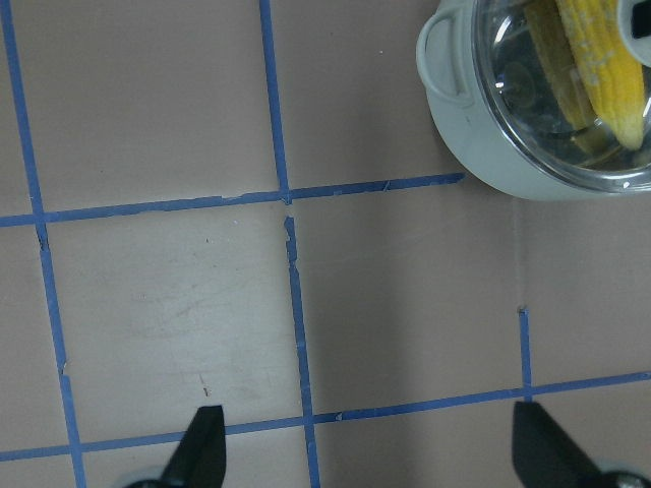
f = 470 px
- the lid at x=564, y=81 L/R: Right.
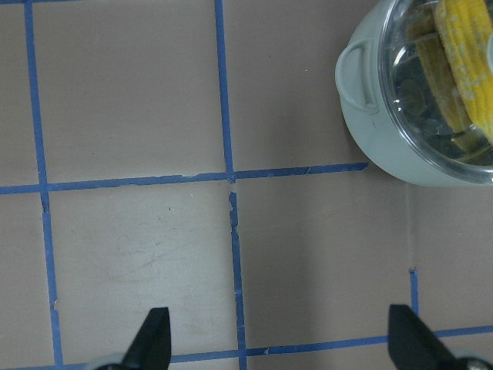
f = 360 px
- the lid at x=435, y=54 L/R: Right.
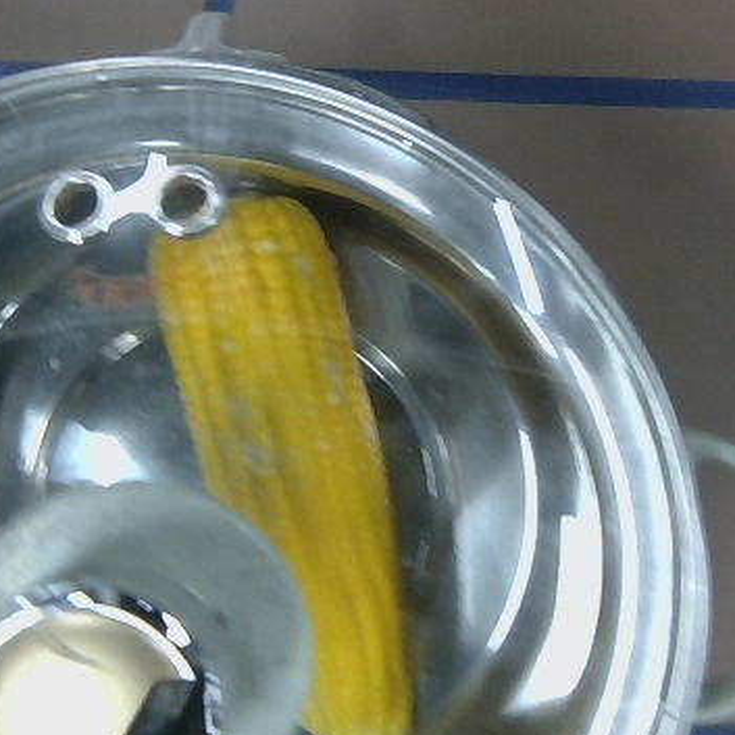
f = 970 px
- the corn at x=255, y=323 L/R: Left.
